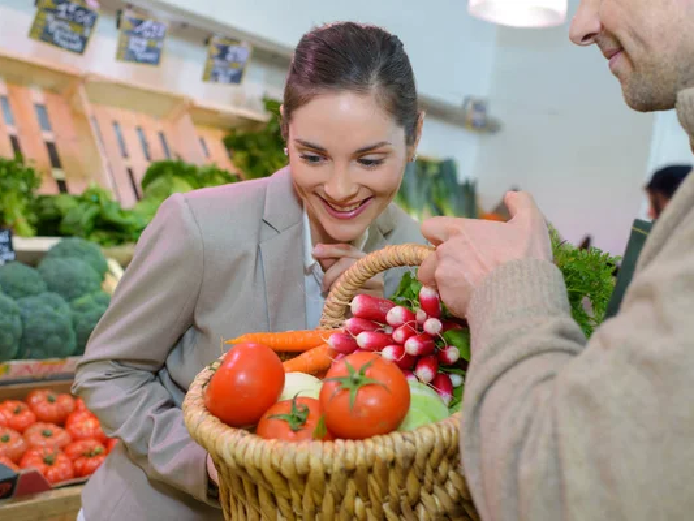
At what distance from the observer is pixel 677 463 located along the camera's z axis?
0.62m

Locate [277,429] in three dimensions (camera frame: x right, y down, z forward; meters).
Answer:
(-0.10, 0.25, 1.03)

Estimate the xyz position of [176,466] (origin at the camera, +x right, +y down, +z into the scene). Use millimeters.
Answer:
(-344, 416, 1430)

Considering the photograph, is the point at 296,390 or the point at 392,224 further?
the point at 392,224

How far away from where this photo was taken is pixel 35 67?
3.47 metres

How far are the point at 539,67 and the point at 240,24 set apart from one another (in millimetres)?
2989

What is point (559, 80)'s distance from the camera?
6118mm

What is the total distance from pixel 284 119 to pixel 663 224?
3.69 ft

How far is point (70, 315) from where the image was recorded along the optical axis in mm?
2958

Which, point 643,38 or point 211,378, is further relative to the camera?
point 211,378

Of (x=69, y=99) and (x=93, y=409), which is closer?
(x=93, y=409)

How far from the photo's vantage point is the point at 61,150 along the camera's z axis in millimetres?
3572

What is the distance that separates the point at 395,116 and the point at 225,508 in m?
0.95

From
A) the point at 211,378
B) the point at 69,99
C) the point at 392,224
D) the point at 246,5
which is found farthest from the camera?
the point at 246,5

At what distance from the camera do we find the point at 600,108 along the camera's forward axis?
5.80m

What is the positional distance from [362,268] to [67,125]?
275cm

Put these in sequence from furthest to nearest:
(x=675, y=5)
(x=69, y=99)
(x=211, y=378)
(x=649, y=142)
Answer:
(x=649, y=142) → (x=69, y=99) → (x=211, y=378) → (x=675, y=5)

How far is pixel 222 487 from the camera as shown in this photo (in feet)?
3.75

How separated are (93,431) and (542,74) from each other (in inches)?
196

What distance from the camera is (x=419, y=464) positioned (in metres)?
0.94

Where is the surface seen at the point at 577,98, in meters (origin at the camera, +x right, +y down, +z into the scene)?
(1.94, -1.36, 5.97)

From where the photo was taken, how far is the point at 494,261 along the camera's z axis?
96cm

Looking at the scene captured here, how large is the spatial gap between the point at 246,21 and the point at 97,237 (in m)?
1.87
